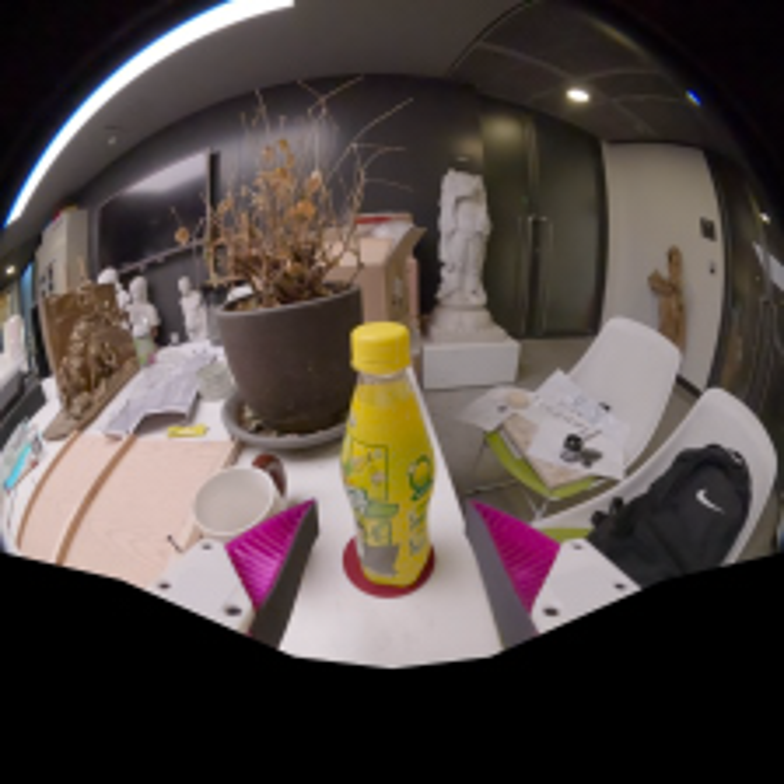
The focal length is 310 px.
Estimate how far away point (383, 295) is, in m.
0.638
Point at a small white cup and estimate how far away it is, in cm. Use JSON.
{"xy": [239, 498], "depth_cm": 26.8}
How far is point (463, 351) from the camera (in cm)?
201.8
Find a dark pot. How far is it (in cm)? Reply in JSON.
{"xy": [288, 362], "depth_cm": 37.4}
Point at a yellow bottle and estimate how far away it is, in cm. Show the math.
Position in the image: (386, 463)
Opposite edges: (344, 455), (432, 455)
Span in pixels = 432 - 344 = 88 px
Physical span ≈ 5.2 cm
Distance = focal length × physical span / span in pixels = 310 × 5.2 / 88 = 18.3 cm
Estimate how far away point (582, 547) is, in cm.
8.9
